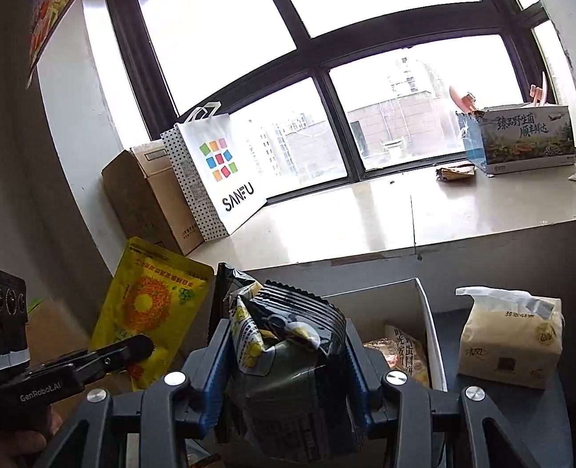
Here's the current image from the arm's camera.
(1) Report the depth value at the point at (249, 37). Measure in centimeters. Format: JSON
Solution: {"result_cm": 85.1}
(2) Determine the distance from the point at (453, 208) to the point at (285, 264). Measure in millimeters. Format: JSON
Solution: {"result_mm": 337}
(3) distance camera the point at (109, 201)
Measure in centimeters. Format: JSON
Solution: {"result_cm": 83.4}
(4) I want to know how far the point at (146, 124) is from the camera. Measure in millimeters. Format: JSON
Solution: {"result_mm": 1080}
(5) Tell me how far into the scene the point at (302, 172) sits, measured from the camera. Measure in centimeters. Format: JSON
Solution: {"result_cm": 103.9}
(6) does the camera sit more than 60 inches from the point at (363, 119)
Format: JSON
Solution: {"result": false}
